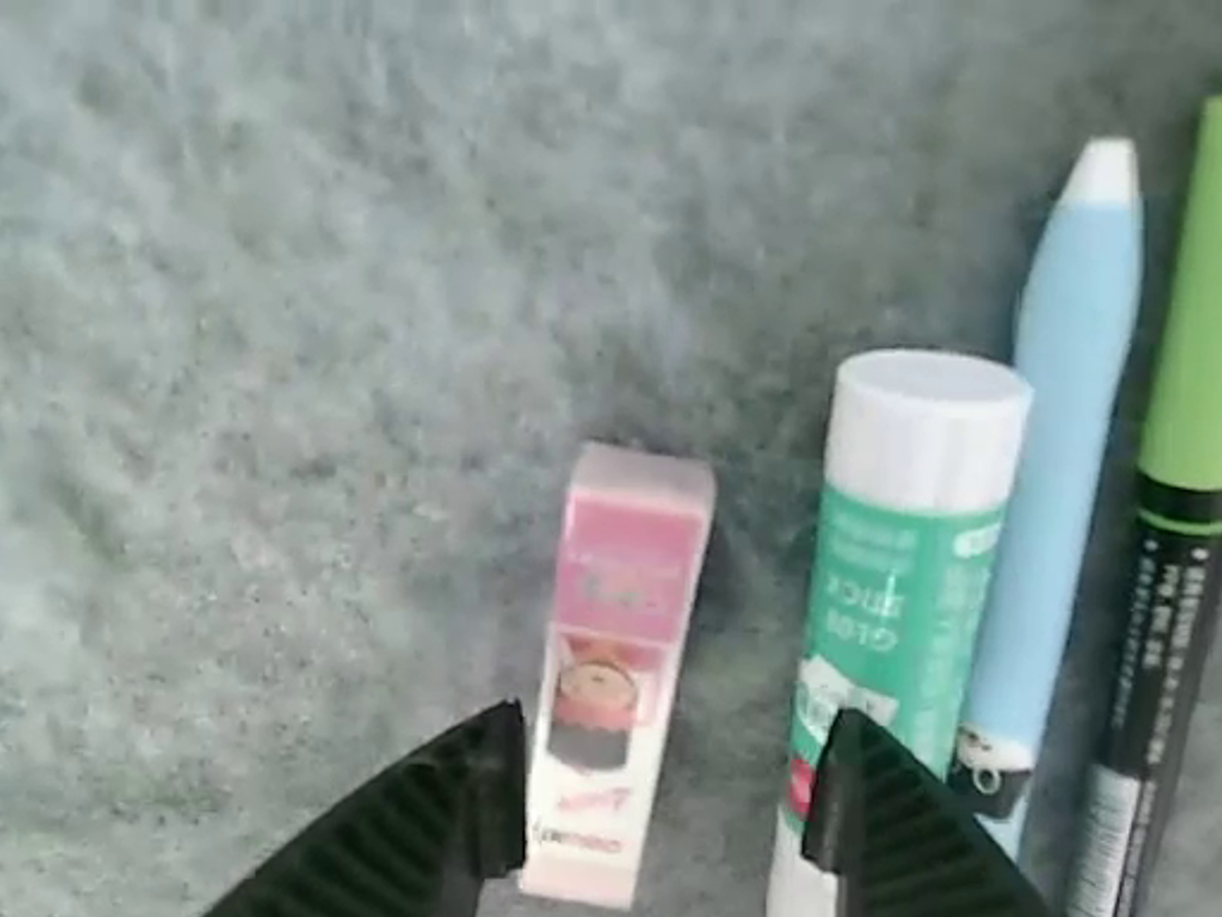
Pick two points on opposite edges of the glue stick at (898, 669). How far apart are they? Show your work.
Actual span ≈ 2.1 cm
Edge pixels: (800, 656), (970, 679)
Apparent span = √((970 − 800)² + (679 − 656)²) = 172 px
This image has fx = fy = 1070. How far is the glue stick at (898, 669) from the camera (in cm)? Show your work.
Distance from the camera = focal length × actual span ÷ apparent span = 1070 × 2.1 ÷ 172 = 13.1 cm
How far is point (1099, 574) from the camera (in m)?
0.137
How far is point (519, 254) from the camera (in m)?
0.122
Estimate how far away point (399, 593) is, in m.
0.142
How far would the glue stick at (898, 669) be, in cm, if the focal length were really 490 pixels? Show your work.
Distance from the camera = focal length × actual span ÷ apparent span = 490 × 2.1 ÷ 172 = 6.0 cm
